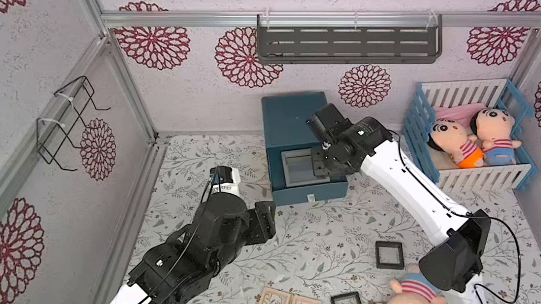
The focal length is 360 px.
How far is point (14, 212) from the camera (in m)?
0.690
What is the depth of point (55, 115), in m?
0.757
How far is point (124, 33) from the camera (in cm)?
99.5
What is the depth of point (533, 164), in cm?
103.0
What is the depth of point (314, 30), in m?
0.978
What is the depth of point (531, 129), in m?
1.059
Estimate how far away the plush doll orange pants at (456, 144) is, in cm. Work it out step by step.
Edge pixels: (430, 127), (482, 160)
Real span ~ 18.0 cm
Apparent span = sqrt((482 - 430)**2 + (160 - 127)**2) = 62 px
Distance = focal length * real span / apparent span = 360 * 18.0 / 62 = 104.5 cm
